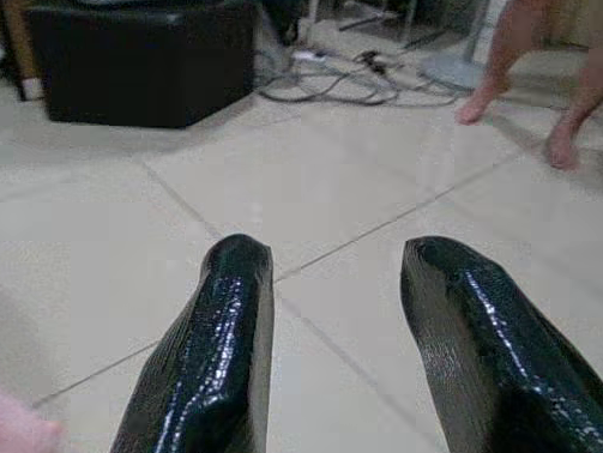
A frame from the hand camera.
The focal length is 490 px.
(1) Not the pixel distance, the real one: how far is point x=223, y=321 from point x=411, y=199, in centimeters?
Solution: ~115.4 centimeters
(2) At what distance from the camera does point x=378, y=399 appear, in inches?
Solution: ~30.2 inches
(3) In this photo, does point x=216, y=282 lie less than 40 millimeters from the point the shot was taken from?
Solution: no
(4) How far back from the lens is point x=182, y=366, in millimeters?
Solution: ~62 millimeters
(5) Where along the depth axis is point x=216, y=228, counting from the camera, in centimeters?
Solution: ~103.2 centimeters
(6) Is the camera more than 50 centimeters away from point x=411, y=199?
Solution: yes
